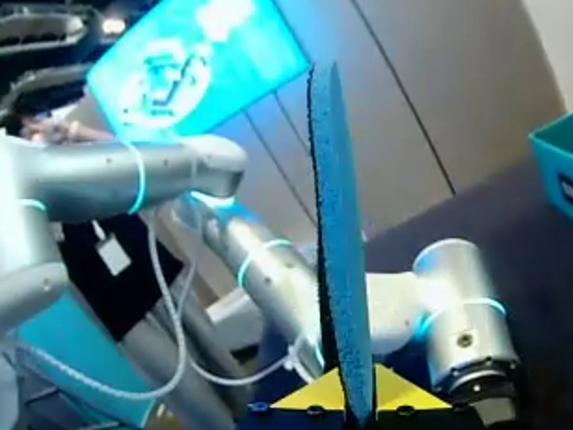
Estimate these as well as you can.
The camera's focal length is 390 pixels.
In the real scene, the insole seen at column 337, row 213 and the surface at column 399, row 211 are separated by 2.05 m, point to point.
Between the surface at column 142, row 62 and the insole seen at column 337, row 213, the lens is nearest to the insole seen at column 337, row 213.
The surface at column 263, row 285 has a depth from the camera of 0.53 m.
The surface at column 436, row 192 has a depth from the camera of 1.94 m.
Of the surface at column 540, row 4 and the surface at column 399, row 211, the shallower in depth is the surface at column 540, row 4.
The nearer to the camera, of the surface at column 93, row 120 and the surface at column 296, row 26, is the surface at column 296, row 26.
